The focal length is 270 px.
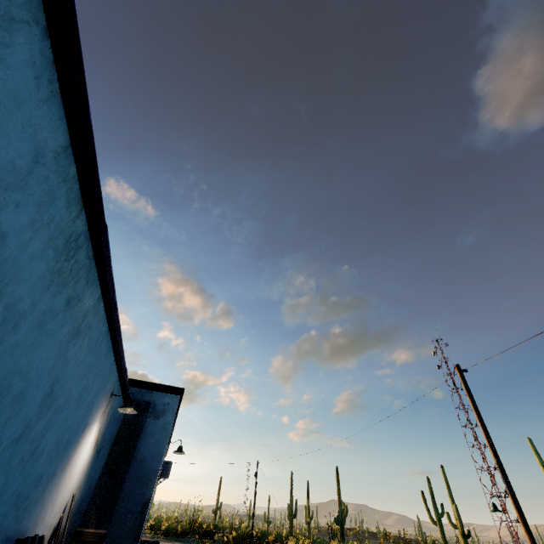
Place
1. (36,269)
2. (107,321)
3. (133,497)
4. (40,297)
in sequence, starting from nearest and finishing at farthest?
(36,269), (40,297), (107,321), (133,497)

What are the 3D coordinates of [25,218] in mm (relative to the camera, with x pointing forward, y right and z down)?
(2354, -2137, -467)

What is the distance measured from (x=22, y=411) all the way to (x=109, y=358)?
107 inches

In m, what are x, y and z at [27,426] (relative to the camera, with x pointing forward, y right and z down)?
(3.32, -2.98, 1.88)

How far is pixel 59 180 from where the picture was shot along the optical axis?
8.71ft

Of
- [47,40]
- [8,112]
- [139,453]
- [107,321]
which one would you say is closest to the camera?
[8,112]

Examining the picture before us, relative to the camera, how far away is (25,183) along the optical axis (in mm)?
2258

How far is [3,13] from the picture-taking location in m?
1.71

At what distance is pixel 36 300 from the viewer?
2.81m

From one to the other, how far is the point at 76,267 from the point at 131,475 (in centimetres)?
799

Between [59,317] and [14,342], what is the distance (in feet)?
2.33

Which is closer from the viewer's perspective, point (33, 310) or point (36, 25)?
point (36, 25)

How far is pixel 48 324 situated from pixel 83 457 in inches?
184

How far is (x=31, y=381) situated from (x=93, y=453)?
16.4 feet

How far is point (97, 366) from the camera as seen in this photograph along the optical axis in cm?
519

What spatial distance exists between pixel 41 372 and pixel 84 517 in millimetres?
7124

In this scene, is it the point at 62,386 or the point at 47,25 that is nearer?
the point at 47,25

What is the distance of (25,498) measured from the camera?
12.4 ft

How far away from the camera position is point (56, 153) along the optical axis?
252 centimetres

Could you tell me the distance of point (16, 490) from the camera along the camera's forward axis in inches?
137

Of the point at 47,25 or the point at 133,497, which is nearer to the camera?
the point at 47,25

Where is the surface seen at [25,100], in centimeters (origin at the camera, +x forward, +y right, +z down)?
(203, -185, -128)

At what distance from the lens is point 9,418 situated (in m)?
2.92
